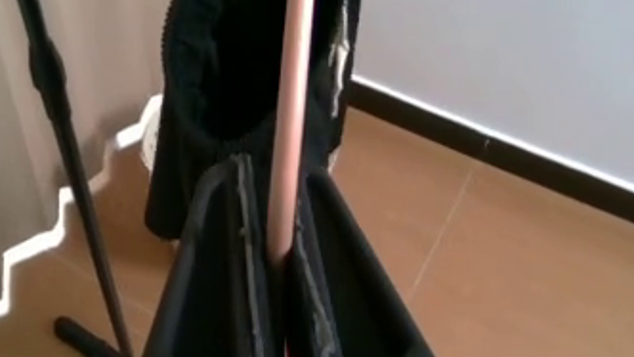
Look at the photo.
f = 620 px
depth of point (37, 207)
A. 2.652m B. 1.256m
B
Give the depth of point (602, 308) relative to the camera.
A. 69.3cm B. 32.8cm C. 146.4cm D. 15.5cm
C
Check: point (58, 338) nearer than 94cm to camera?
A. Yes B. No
B
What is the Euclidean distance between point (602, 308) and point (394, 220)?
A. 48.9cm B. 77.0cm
A
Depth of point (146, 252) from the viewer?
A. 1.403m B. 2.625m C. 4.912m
A
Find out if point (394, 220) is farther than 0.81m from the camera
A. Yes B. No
A
